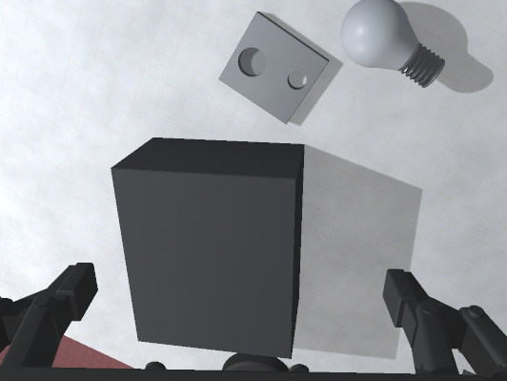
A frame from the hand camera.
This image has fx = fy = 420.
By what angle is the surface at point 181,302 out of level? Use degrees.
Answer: 0
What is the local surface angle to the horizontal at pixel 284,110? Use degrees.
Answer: 0
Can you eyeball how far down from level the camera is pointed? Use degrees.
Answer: 64
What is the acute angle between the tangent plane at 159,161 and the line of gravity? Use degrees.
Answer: 0
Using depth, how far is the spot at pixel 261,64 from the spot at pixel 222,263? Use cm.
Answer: 17
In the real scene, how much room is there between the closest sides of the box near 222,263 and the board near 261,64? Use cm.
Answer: 2
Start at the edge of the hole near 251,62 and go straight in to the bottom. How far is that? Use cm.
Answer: 1
